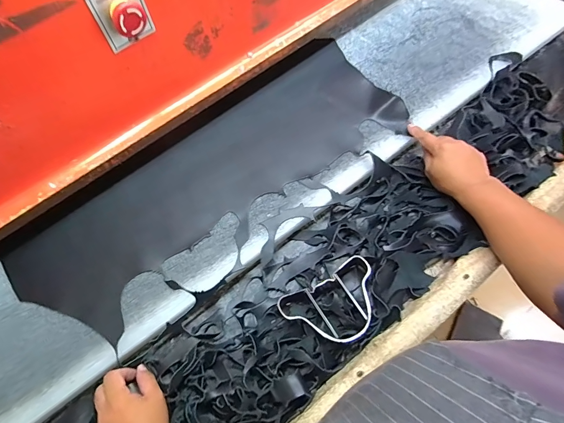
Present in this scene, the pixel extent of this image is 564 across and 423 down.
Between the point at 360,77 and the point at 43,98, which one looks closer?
the point at 43,98

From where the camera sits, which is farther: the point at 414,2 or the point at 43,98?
the point at 414,2

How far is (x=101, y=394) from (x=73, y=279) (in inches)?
6.88

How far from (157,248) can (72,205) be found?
0.16m

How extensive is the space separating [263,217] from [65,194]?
301 millimetres

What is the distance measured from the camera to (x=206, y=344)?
18.57 inches

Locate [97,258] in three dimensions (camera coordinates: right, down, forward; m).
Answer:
(-0.287, 0.073, 0.493)

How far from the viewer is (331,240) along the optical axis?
1.758ft

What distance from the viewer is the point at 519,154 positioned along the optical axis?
22.45 inches

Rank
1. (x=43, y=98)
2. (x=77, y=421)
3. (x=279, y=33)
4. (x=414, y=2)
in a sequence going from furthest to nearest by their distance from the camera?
(x=414, y=2), (x=279, y=33), (x=77, y=421), (x=43, y=98)

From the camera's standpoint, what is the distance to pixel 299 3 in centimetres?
55.9

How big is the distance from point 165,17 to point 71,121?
18.5 cm

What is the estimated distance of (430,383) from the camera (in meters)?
0.24

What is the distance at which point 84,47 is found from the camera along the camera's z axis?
37.2 cm

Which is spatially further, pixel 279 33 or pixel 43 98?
pixel 279 33

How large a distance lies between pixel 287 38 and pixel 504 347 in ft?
1.77

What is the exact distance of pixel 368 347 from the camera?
443 mm

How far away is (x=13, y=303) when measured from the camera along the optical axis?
464 millimetres

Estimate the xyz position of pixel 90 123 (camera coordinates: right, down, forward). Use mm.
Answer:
(-273, -125, 453)

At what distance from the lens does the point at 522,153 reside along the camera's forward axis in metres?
0.57

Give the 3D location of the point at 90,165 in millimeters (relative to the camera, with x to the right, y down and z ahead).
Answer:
(-291, -69, 480)

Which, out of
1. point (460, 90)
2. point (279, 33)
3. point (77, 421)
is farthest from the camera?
point (460, 90)

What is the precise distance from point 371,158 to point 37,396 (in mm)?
591
